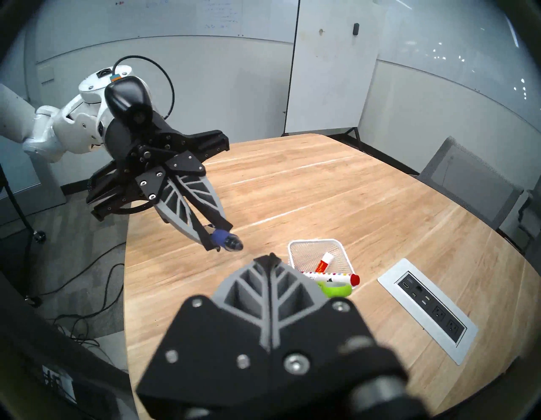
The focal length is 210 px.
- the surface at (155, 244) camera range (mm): 450
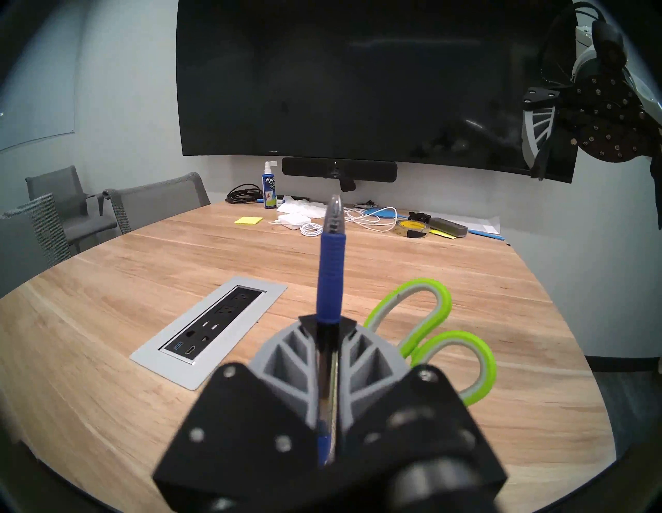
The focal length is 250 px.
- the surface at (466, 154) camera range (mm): 823
